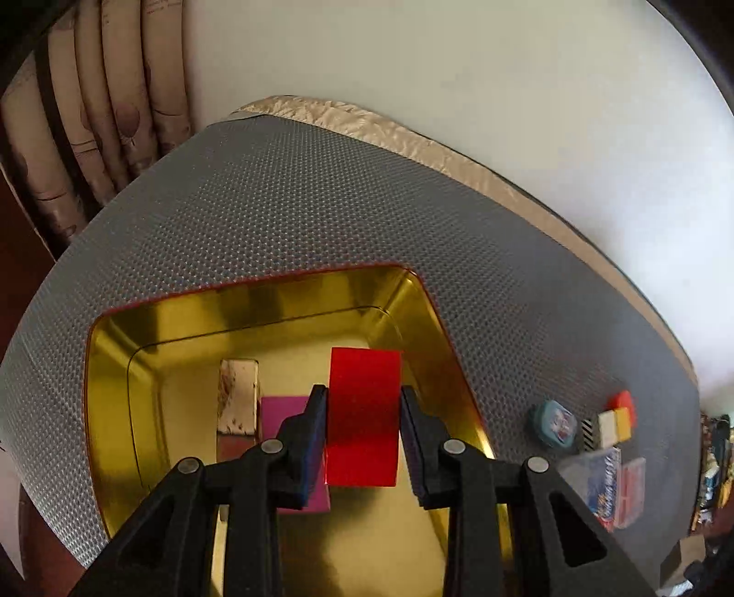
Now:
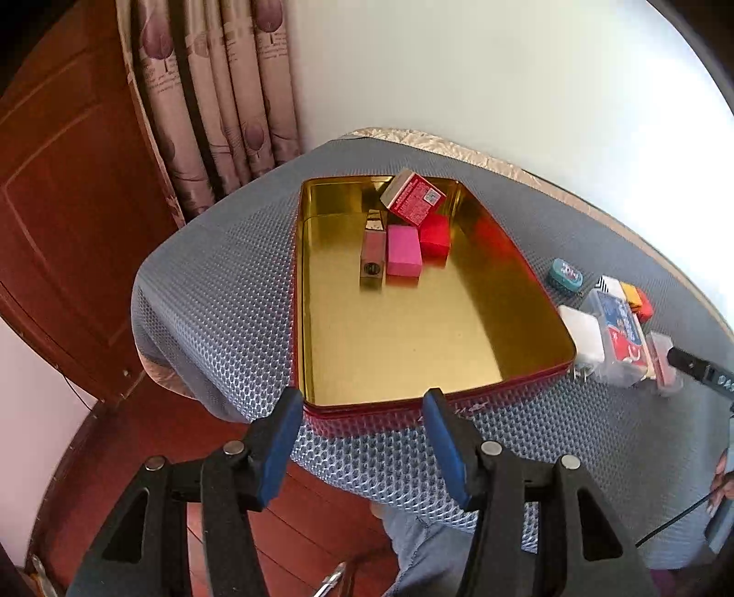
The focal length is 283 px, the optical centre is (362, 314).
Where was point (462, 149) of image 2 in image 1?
[408, 135]
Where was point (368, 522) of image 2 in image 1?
hidden
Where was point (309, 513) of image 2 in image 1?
hidden
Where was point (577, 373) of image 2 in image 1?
hidden
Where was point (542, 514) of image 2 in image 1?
on the gripper
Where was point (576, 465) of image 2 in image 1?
on the gripper
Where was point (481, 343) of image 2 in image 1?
hidden
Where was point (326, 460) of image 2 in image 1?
out of view
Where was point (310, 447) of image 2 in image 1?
out of view
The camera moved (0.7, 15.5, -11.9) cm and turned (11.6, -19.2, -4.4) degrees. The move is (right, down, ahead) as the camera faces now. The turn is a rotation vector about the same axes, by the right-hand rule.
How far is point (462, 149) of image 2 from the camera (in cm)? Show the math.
Same point in image 1: (408, 135)
Lens distortion: too large to triangulate
Estimated depth ~ 46.6 cm
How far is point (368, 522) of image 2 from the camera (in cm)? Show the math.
Same point in image 1: hidden, so can't triangulate
Estimated depth ~ 53.5 cm
